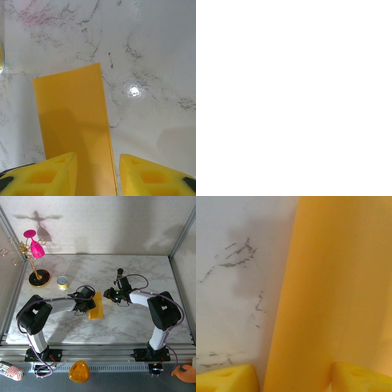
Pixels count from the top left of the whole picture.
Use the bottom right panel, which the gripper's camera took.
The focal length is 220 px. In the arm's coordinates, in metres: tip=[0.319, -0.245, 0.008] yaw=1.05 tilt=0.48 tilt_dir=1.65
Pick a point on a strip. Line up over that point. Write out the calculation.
Strip: pixel (362, 283)
Spot straight below the gripper: (291, 372)
Offset right in the picture: about 0.031 m
Offset up in the picture: about 0.038 m
Picture right, in the arm's axes = (cos(yaw), sin(yaw)) = (cos(1.05), sin(1.05)) = (0.498, 0.867)
Picture up, in the arm's axes = (-sin(yaw), cos(yaw)) = (-0.867, 0.498)
Move = offset right * picture right + offset up * picture up = 0.031 * (0.498, 0.867) + 0.038 * (-0.867, 0.498) = (-0.018, 0.046) m
Target = tip + move = (0.319, -0.245) + (-0.018, 0.046) = (0.301, -0.199) m
Distance to move = sqrt((-0.018)^2 + 0.046^2) = 0.049 m
Lined up already (within 0.02 m)? 0.049 >= 0.02, so no
